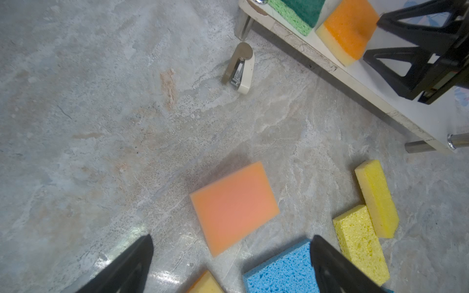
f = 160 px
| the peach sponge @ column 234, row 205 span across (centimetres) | 9.9 |
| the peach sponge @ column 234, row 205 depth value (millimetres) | 200 |
